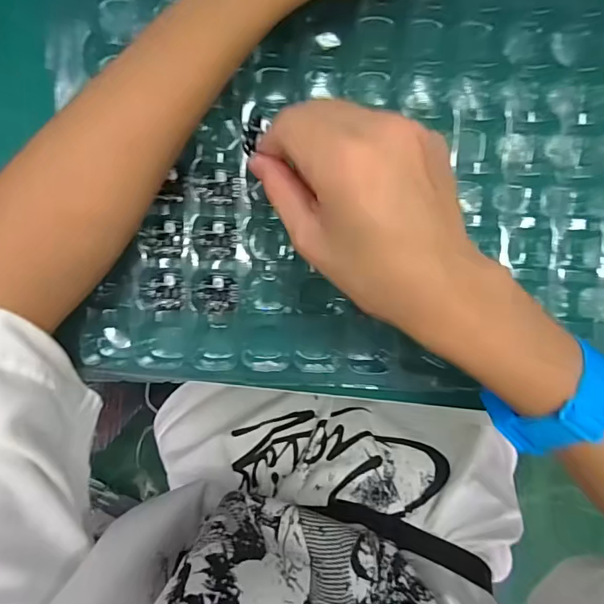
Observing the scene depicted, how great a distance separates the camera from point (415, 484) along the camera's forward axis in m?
0.42

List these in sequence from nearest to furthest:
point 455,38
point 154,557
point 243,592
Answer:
point 243,592 → point 154,557 → point 455,38

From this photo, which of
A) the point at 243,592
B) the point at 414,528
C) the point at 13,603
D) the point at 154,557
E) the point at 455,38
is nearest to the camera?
the point at 13,603

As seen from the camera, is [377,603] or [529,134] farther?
[529,134]

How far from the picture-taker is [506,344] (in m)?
0.20

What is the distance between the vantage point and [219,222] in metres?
0.28

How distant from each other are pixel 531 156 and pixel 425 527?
0.31 metres

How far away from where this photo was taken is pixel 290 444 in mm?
431

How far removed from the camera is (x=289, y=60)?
273 millimetres

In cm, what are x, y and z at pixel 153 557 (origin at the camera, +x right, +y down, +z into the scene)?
(-8.4, 14.3, 25.1)

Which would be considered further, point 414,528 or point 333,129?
point 414,528

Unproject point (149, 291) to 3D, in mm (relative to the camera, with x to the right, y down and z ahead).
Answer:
(-96, -6, 278)

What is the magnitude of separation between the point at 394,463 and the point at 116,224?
13.05 inches

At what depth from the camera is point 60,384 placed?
0.23m

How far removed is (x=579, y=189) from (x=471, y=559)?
32.7cm

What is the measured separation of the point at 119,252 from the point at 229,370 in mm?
93

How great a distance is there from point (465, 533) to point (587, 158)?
0.31 meters

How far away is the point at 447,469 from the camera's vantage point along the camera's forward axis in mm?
425

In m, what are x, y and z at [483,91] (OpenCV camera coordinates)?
(0.111, -0.131, 0.292)

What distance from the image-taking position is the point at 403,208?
0.18 m

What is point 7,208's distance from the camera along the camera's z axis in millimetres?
200

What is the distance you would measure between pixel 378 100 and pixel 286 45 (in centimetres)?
6.5
